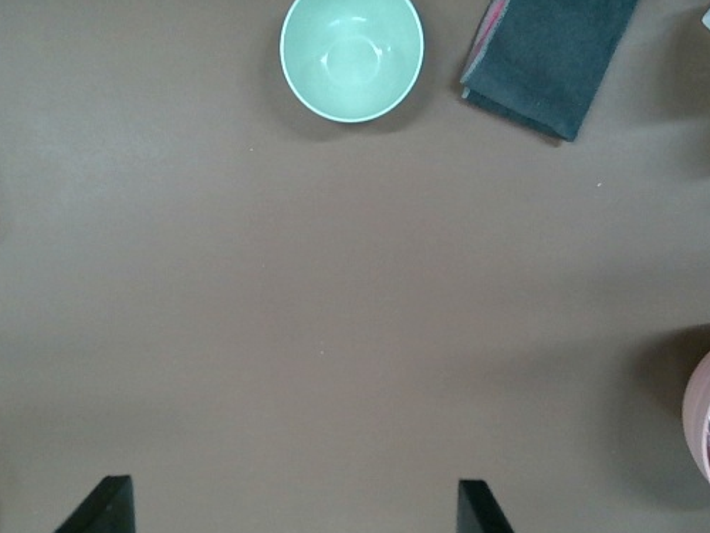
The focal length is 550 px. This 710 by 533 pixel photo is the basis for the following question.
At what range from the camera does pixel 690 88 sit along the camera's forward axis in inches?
20.41

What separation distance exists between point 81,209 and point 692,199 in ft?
1.945

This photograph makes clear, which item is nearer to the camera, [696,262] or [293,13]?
[293,13]

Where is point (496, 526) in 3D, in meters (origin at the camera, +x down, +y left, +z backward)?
(0.058, -0.031, -0.120)

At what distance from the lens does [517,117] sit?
0.512 metres

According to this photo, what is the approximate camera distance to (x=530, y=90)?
0.500 meters

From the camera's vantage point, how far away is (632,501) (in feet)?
1.890

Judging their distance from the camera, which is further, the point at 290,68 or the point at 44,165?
the point at 44,165

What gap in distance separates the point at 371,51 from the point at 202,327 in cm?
31.2

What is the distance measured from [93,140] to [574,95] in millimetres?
453

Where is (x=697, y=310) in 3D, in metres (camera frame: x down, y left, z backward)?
(0.044, -0.338, -0.547)

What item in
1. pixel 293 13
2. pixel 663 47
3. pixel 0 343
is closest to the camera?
pixel 293 13

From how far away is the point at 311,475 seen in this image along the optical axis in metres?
0.577

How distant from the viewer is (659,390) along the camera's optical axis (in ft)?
1.834

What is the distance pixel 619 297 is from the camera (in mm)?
546

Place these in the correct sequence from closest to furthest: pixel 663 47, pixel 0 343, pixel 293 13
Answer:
1. pixel 293 13
2. pixel 663 47
3. pixel 0 343

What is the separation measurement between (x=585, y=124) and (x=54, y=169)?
1.683 ft

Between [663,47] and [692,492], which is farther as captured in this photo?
[692,492]

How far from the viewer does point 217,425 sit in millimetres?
570

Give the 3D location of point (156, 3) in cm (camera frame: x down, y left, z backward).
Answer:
(-24.4, 18.4, -51.3)

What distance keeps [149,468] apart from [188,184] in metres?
0.308

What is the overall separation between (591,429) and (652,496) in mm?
103

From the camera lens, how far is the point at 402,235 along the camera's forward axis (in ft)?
1.772
